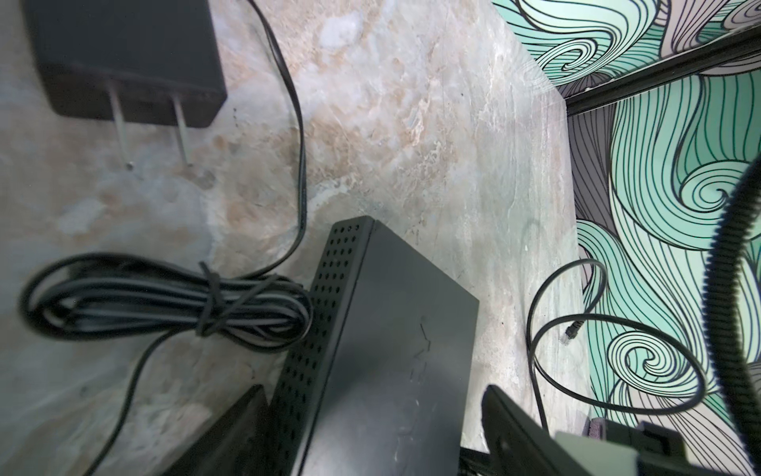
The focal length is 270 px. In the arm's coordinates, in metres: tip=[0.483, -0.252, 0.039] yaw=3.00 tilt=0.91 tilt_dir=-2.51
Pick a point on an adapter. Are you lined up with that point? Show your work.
Adapter: pixel (123, 54)
Spot straight below the gripper: (364, 395)
Gap right in the image ≈ -0.071 m
Gap up in the image ≈ 0.087 m
Image right, in the arm's axes = (cos(yaw), sin(yaw)) = (cos(3.00), sin(3.00)) = (-0.990, 0.141)
Image up, in the arm's axes = (-sin(yaw), cos(yaw)) = (-0.141, -0.990)
Move = gap right * image right + gap up * image up = -0.071 * (-0.990, 0.141) + 0.087 * (-0.141, -0.990) = (0.058, -0.096) m
New position = tip + move = (0.483, -0.252) + (0.058, -0.096) = (0.541, -0.348) m
Length of the move = sqrt(0.058^2 + (-0.096)^2) = 0.112 m
Lined up (within 0.02 m)? 0.112 >= 0.02, so no
